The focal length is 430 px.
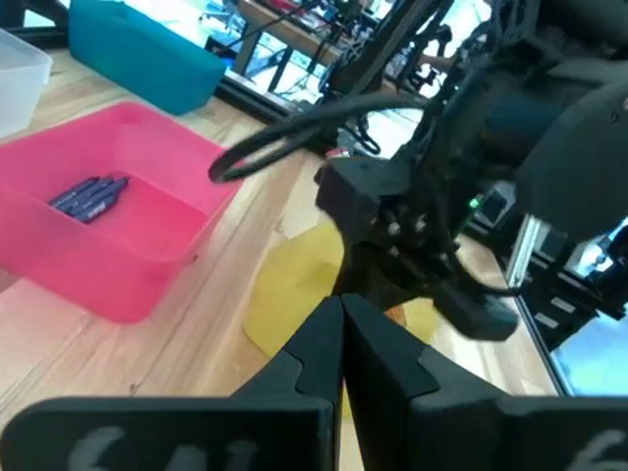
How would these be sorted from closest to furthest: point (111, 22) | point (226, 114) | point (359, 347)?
point (359, 347), point (111, 22), point (226, 114)

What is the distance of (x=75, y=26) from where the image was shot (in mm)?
531

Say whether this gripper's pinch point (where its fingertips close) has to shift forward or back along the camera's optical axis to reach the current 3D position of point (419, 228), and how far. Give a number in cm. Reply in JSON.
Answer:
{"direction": "forward", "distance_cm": 14.9}

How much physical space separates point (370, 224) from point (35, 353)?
0.661 feet

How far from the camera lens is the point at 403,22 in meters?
0.543

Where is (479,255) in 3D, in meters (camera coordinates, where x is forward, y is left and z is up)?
(0.718, -0.277, -0.034)

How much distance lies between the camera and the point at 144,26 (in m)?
0.636

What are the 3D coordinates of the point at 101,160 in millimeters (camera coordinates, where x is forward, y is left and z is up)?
(367, 188, 66)

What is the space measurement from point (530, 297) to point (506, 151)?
68.2 cm

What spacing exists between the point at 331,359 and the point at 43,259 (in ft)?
0.798

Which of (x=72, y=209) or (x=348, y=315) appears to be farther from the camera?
(x=72, y=209)

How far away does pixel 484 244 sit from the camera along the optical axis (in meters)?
0.770

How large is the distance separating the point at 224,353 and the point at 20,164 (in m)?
0.183

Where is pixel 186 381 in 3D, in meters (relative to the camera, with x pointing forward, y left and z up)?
(0.263, 0.081, -0.092)

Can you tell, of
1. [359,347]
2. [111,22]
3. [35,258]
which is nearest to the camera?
[359,347]

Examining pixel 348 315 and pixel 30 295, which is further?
pixel 30 295

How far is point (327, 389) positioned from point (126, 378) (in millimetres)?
225

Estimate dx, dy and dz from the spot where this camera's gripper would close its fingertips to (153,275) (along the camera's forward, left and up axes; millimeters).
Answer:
(136, 101, -3)

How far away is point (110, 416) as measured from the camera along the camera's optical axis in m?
0.035

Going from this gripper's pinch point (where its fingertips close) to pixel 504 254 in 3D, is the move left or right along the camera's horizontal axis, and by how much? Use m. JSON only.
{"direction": "right", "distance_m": 0.327}

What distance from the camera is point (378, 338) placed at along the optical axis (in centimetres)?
7.9

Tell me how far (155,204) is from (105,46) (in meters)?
0.293

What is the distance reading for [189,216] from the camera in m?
0.399

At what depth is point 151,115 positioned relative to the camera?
0.381 meters

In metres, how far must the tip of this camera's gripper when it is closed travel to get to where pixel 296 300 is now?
0.189

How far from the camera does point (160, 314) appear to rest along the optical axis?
0.294m

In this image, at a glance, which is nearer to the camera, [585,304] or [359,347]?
[359,347]
